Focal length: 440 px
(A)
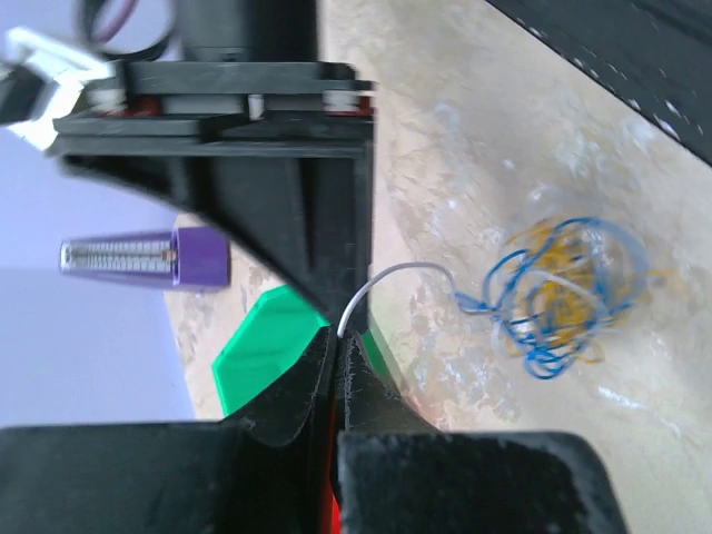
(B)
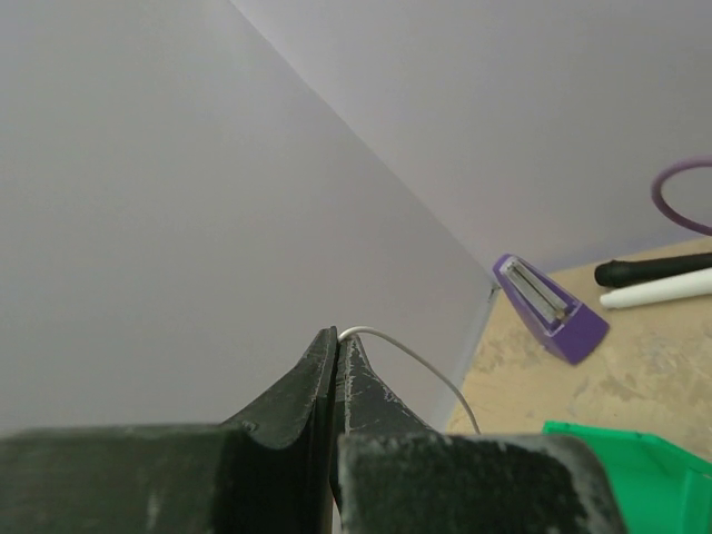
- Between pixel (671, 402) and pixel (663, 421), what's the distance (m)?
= 0.029
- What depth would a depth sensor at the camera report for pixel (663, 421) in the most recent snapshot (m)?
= 0.556
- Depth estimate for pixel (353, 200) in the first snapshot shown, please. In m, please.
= 0.151
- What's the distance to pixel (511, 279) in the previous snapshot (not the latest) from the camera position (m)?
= 0.306
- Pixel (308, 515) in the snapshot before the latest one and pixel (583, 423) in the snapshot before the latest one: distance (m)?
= 0.255
